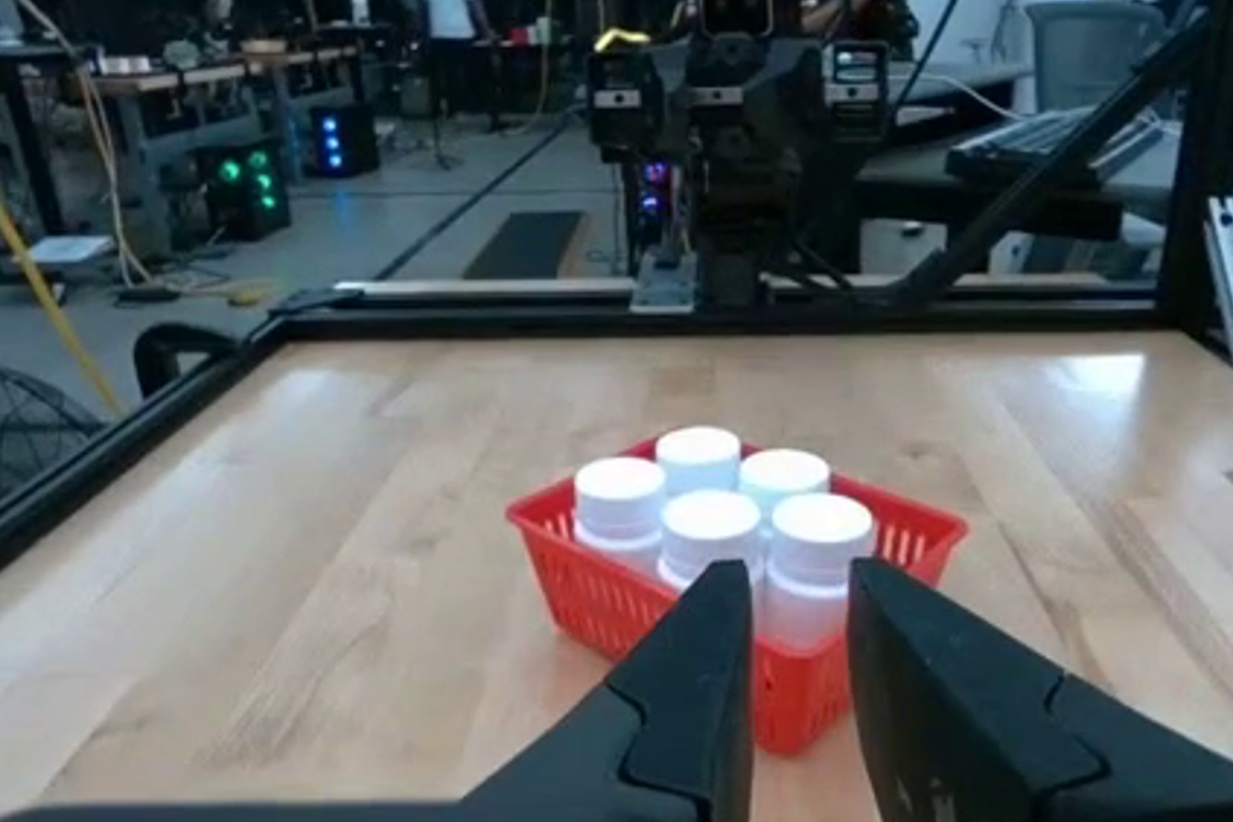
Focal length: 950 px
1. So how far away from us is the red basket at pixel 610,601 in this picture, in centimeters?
35.5 centimeters
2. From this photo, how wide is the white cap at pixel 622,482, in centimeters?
3.3 centimeters
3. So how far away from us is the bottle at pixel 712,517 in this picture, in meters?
0.343 meters
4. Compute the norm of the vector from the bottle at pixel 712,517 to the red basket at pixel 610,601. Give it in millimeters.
52 millimeters
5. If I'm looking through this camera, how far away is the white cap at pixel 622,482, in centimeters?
37.2 centimeters
